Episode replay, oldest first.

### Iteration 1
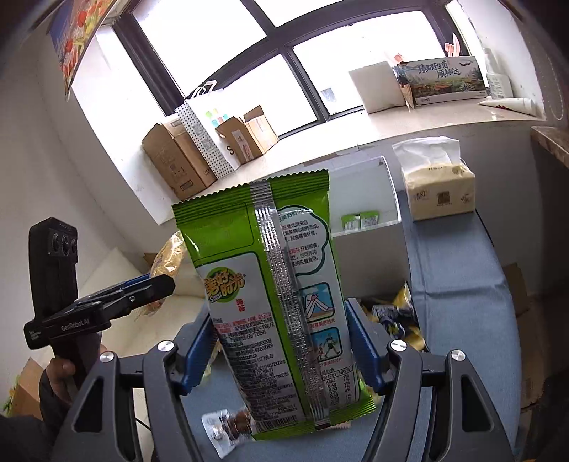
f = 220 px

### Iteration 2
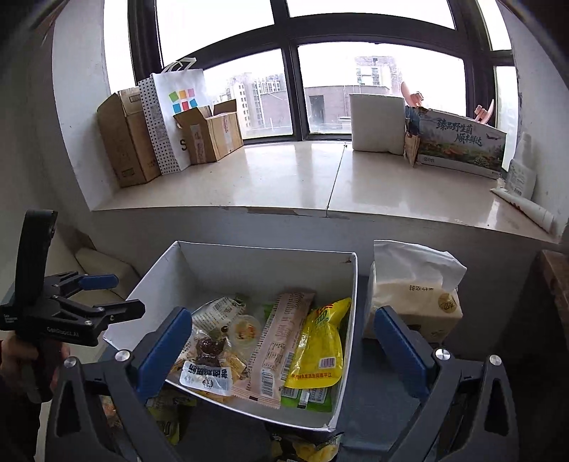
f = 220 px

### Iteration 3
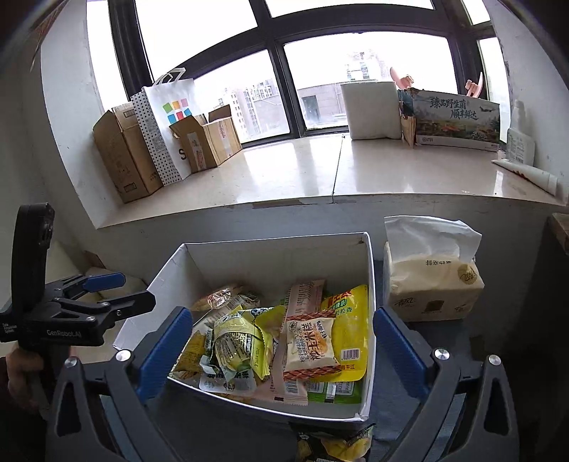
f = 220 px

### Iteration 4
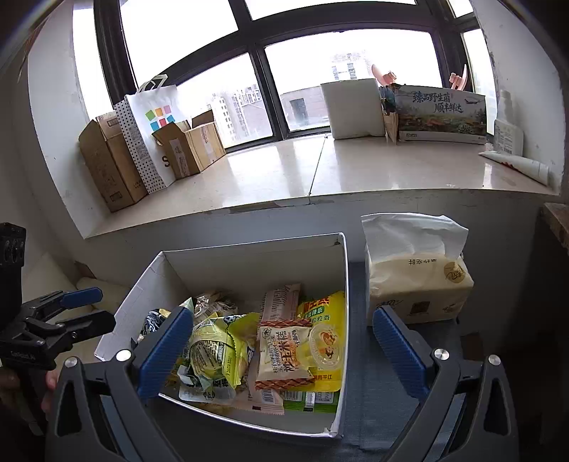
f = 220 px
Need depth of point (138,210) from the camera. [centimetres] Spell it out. Fifty-nine centimetres
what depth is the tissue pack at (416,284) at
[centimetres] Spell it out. Twenty-one centimetres
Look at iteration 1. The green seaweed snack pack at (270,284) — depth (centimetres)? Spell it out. Nine centimetres
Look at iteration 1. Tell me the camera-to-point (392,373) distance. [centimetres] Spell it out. Six centimetres
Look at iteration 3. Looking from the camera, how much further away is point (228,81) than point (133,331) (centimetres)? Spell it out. Forty-nine centimetres
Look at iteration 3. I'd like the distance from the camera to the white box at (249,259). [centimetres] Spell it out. Thirty-two centimetres
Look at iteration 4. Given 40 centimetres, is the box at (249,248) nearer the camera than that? Yes
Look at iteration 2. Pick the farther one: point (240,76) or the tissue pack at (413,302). Point (240,76)
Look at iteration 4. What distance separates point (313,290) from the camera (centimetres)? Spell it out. Thirty centimetres
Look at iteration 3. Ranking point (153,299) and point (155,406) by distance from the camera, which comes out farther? Point (155,406)
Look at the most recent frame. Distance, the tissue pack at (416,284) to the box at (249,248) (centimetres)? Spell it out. Twenty-one centimetres
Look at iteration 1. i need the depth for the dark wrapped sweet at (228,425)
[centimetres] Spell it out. Twenty-two centimetres
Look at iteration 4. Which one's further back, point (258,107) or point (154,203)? Point (258,107)
